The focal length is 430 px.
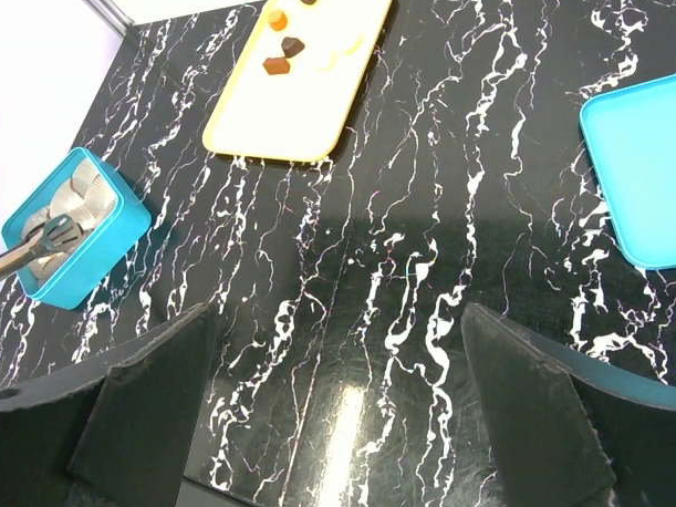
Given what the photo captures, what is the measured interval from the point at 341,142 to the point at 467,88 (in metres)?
0.162

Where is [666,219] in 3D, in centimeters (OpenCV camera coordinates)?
(28.6, -2.9, 37.0)

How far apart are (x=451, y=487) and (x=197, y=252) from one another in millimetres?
401

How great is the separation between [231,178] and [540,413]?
0.554 metres

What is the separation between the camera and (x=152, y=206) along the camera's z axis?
2.088 ft

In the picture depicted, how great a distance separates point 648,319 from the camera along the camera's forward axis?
348mm

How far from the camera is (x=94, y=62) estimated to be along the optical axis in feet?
2.832

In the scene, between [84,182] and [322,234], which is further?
[84,182]

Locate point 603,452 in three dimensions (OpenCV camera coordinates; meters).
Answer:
(0.043, 0.032, 0.069)

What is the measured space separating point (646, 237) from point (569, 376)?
0.368m

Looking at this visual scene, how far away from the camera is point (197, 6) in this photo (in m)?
0.787

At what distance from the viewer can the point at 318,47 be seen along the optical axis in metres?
0.623

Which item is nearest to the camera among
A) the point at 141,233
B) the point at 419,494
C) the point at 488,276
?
the point at 419,494

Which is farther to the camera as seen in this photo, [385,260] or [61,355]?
[61,355]

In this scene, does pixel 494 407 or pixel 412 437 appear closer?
pixel 494 407

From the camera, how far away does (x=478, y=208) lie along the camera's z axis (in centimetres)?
44.2

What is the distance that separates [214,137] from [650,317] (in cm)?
56.4

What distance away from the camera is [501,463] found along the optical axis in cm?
11.4

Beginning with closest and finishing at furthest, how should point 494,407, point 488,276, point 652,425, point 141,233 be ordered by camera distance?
point 652,425 < point 494,407 < point 488,276 < point 141,233

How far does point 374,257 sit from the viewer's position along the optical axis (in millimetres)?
466

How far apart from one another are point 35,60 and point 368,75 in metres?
0.623

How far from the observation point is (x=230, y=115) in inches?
25.18

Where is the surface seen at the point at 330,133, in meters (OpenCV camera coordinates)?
(-0.010, -0.152, 0.550)
